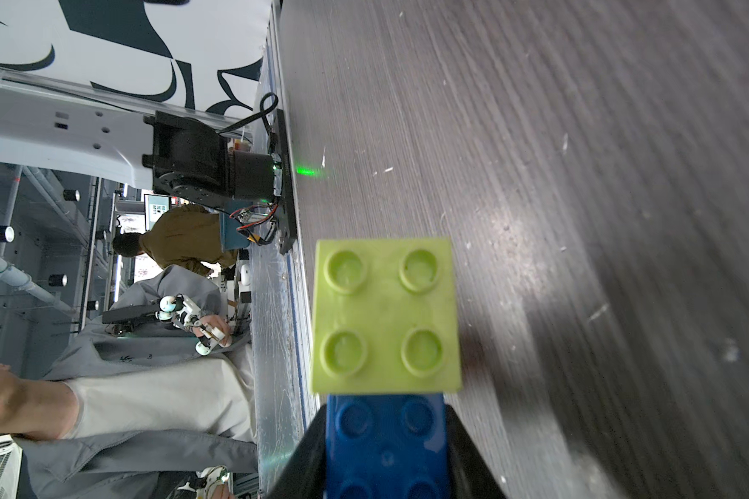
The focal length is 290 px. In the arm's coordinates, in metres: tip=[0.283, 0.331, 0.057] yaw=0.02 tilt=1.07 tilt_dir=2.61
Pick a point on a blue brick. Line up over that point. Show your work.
Blue brick: pixel (387, 444)
Going straight down, the gripper lands at: (485, 386)
Gap right in the picture ≈ 0.020 m, ignoring height (the point only appears left of the landing spot because of the viewpoint)
Gap up in the picture ≈ 0.007 m, ignoring height (the point only appears below the landing spot because of the viewpoint)
Picture right, in the arm's axes = (cos(yaw), sin(yaw)) = (cos(0.02), sin(0.02)) = (1.000, 0.020)
Picture up, in the arm's axes = (-sin(yaw), cos(yaw)) = (-0.020, 1.000)
Move = gap right × picture right + gap up × picture up = 0.020 × (1.000, 0.020) + 0.007 × (-0.020, 1.000) = (0.020, 0.007) m
Goal = tip + move = (0.283, 0.331) + (0.020, 0.007) = (0.303, 0.338) m
Length of the move = √(0.020² + 0.007²) = 0.021 m
Lined up before the move (within 0.02 m)? 0.021 ≥ 0.02, so no
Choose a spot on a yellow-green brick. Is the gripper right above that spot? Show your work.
Yellow-green brick: pixel (384, 308)
Going straight down, the gripper lands at: (485, 386)
Gap right in the picture ≈ 0.018 m, ignoring height (the point only appears left of the landing spot because of the viewpoint)
Gap up in the picture ≈ 0.038 m
Picture right, in the arm's axes = (cos(yaw), sin(yaw)) = (cos(0.02), sin(0.02)) = (1.000, 0.020)
Picture up, in the arm's axes = (-sin(yaw), cos(yaw)) = (-0.020, 1.000)
Move = gap right × picture right + gap up × picture up = 0.018 × (1.000, 0.020) + 0.038 × (-0.020, 1.000) = (0.017, 0.038) m
Goal = tip + move = (0.283, 0.331) + (0.017, 0.038) = (0.300, 0.369) m
Length of the move = √(0.017² + 0.038²) = 0.042 m
Lined up (within 0.02 m)? 0.042 ≥ 0.02, so no
